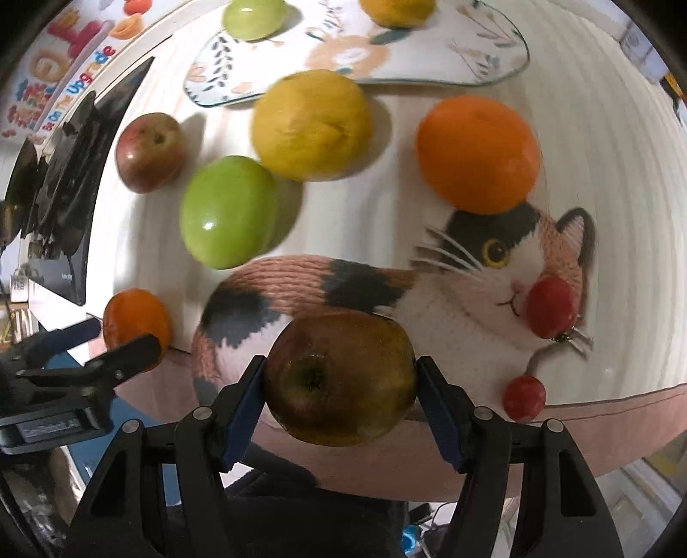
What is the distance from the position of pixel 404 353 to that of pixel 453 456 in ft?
0.136

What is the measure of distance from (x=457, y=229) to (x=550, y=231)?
62 millimetres

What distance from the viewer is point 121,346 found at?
10.3 cm

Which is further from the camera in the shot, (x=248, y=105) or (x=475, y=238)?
(x=248, y=105)

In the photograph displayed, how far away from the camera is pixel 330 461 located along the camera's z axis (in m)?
0.148

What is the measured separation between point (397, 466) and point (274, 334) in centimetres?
11.5

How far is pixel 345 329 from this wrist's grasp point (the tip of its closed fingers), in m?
0.045

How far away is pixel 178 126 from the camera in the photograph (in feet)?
0.488

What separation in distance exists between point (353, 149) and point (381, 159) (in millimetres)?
38

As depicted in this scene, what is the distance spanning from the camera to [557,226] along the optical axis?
4.59 inches

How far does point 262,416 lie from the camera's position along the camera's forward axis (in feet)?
0.523

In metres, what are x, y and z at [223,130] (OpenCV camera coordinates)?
(-0.094, -0.128, 0.167)

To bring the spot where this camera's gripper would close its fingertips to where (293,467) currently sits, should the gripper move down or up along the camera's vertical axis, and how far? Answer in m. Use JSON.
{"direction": "down", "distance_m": 0.087}

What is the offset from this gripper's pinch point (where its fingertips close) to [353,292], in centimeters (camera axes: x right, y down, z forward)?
(0.6, -3.6, 1.6)

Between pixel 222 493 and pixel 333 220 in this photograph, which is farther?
pixel 333 220

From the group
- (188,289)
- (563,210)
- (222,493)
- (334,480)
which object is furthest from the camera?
(188,289)

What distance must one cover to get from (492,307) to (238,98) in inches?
8.04

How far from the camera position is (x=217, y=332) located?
16.6cm

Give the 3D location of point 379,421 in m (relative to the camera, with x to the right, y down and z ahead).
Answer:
(0.013, 0.045, 0.084)

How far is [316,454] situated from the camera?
0.151 m

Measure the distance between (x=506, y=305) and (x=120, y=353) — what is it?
208 mm

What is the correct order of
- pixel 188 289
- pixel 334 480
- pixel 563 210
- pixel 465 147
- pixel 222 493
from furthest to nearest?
1. pixel 188 289
2. pixel 334 480
3. pixel 563 210
4. pixel 465 147
5. pixel 222 493

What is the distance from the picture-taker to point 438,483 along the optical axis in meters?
0.133

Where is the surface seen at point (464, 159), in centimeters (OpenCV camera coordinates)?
(5.0, -5.4, 9.1)

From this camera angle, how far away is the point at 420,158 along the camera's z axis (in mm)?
108

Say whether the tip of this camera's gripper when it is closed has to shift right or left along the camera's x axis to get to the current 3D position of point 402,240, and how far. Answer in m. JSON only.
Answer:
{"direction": "right", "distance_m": 0.032}

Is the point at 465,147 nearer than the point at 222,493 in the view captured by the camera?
No
